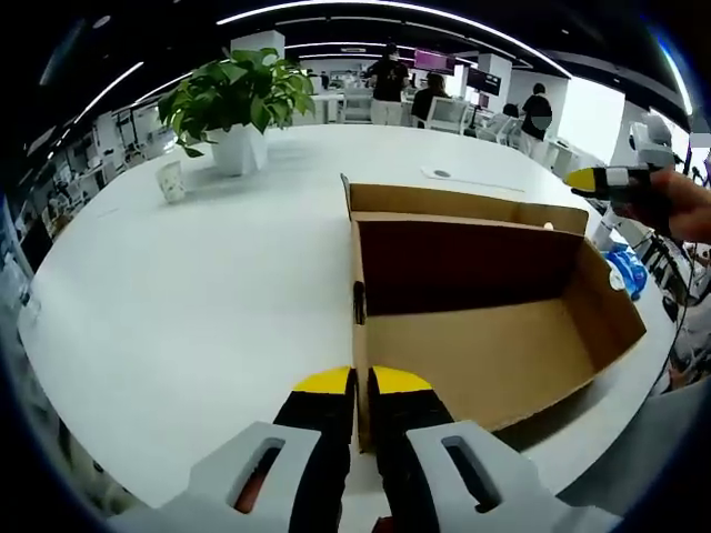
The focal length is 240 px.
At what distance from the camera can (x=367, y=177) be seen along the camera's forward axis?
1.488ft

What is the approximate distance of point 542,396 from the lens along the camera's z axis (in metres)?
0.141

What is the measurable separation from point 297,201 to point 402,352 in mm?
299

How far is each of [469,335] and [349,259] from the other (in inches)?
6.24

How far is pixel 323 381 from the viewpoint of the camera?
94 millimetres

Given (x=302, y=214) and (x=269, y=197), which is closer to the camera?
(x=302, y=214)

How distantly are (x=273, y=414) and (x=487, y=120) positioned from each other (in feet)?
11.525

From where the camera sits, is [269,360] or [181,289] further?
[181,289]

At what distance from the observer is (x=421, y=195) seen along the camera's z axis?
0.322m

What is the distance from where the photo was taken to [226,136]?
37.6cm

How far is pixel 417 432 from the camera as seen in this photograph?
0.057 meters

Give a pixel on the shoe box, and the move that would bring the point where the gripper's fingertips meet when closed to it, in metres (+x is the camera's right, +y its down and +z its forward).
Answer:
(489, 322), offset (0.126, 0.007, 0.078)

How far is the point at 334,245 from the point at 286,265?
6.7 centimetres

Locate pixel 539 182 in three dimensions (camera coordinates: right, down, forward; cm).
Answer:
(58.8, -27.4, 58.7)

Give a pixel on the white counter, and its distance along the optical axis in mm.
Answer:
[200, 311], 208 mm

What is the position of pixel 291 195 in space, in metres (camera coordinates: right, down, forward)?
(-0.127, -0.121, 0.389)

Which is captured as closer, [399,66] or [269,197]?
[269,197]

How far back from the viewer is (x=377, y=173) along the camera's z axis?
469 mm

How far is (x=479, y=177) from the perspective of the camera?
51.9cm
